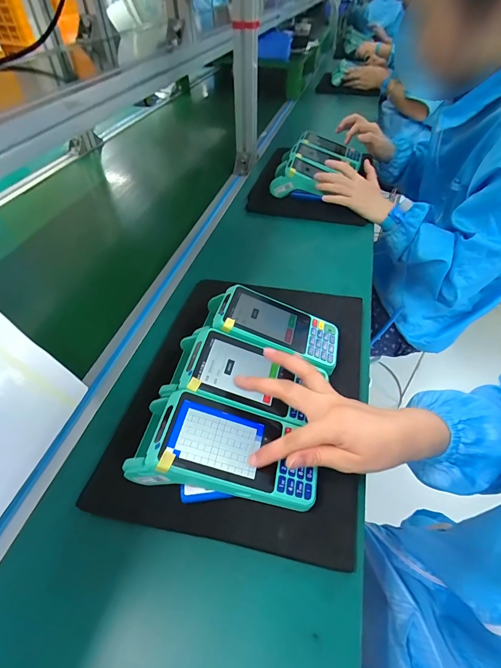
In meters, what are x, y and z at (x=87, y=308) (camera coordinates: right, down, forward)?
(-0.659, -0.098, 1.391)

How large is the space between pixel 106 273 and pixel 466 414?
4.172 ft

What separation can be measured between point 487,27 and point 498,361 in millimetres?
1531

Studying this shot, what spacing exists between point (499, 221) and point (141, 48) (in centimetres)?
113.7

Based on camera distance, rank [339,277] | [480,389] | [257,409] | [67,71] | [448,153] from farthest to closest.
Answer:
[67,71] > [448,153] > [339,277] > [480,389] > [257,409]

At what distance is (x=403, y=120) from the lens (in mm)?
1171

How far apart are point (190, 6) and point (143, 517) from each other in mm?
833

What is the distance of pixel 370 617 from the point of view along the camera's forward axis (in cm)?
35.1

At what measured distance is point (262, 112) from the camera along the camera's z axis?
129.5 cm

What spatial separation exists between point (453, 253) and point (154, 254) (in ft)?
3.286

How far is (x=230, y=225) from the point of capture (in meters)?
0.660

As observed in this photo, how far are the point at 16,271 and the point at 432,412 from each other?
4.415ft

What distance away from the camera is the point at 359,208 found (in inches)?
24.85

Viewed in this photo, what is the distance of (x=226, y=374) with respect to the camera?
0.334 meters

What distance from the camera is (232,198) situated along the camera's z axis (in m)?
0.716

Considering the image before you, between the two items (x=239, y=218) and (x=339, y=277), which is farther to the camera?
(x=239, y=218)

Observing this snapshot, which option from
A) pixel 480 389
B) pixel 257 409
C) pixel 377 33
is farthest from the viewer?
pixel 377 33

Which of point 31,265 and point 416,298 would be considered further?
point 31,265

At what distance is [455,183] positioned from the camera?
1.995 feet

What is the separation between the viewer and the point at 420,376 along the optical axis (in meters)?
1.643

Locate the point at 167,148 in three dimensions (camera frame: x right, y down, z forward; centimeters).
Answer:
(-30.9, -69.4, 131.4)

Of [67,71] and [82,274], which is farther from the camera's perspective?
[82,274]

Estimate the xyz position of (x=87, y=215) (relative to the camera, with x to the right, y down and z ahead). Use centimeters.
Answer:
(-50.2, -36.4, 108.1)
